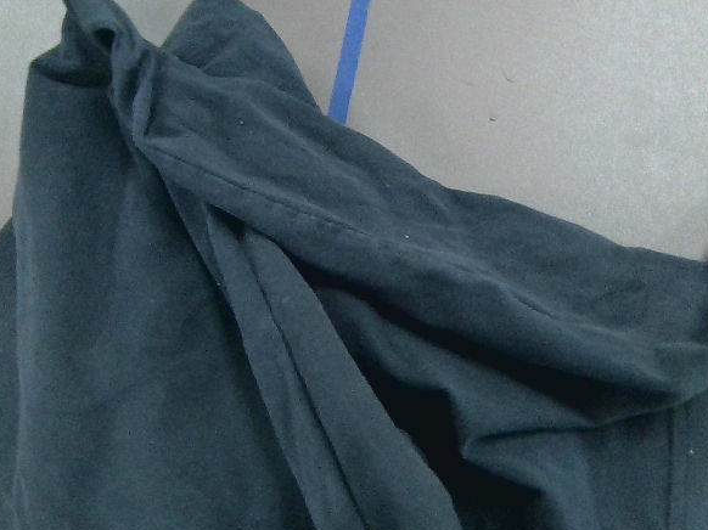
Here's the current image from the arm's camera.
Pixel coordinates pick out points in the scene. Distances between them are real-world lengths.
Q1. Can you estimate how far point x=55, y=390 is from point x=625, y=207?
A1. 24.3 centimeters.

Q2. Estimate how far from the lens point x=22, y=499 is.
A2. 19.8 centimeters.

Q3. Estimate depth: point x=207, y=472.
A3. 20.0 centimeters.

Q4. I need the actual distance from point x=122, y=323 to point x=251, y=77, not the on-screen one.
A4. 11.6 centimeters.

